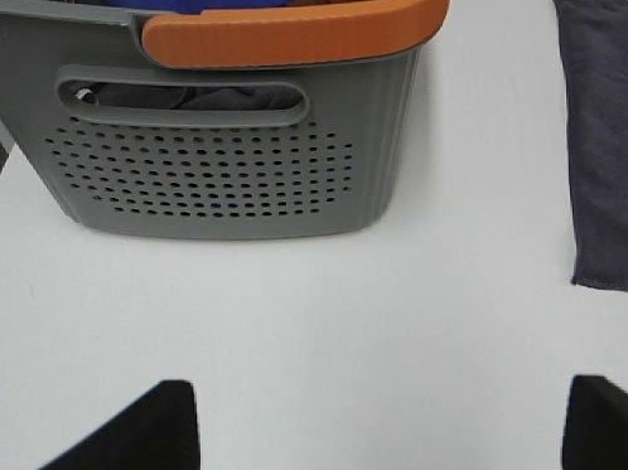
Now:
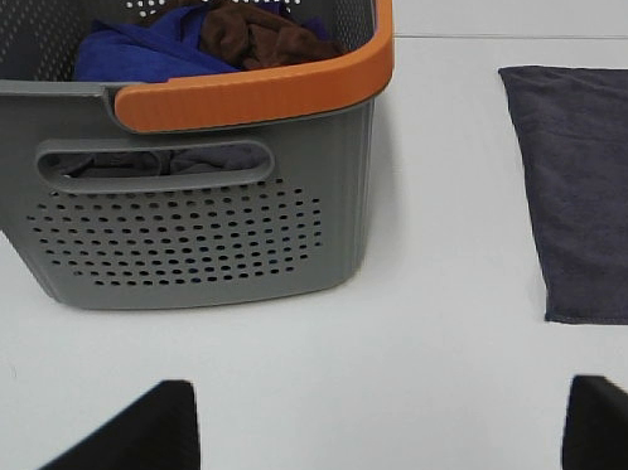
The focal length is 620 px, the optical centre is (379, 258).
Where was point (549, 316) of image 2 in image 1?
[576, 280]
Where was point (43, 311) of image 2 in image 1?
[61, 229]
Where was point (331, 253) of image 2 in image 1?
[358, 198]
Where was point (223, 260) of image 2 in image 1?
[247, 197]
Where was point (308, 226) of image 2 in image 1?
[338, 170]
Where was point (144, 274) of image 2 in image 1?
[165, 204]
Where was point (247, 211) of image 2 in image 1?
[276, 151]
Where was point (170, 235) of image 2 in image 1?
[194, 169]
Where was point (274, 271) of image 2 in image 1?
[298, 212]
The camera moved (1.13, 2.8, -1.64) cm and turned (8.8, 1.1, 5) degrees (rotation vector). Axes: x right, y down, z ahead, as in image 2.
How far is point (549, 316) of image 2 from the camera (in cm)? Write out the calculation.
Same point in image 1: (576, 280)
Lens distortion: small
Without the rotation = (576, 280) rotated by (-8.8, -1.1, -5) degrees = (571, 359)
Disparity in y = 359 - 316 = 43 px
Pixels from centre = 359 - 258 = 101 px
Depth = (focal length · move down - pixels from centre · move ahead) / disparity = (620 · 2.8 - 101 · (-1.64)) / 43 = (1736 - (-165.64)) / 43 = 1901.64 / 43 = 44.2 cm
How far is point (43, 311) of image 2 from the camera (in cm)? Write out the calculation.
Same point in image 1: (61, 229)
Lens distortion: small
Without the rotation = (61, 229) rotated by (-8.8, -1.1, -5) degrees = (46, 354)
Disparity in y = 354 - 311 = 43 px
Pixels from centre = 354 - 258 = 96 px
Depth = (focal length · move down - pixels from centre · move ahead) / disparity = (620 · 2.8 - 96 · (-1.64)) / 43 = (1736 - (-157.44)) / 43 = 1893.44 / 43 = 44.0 cm
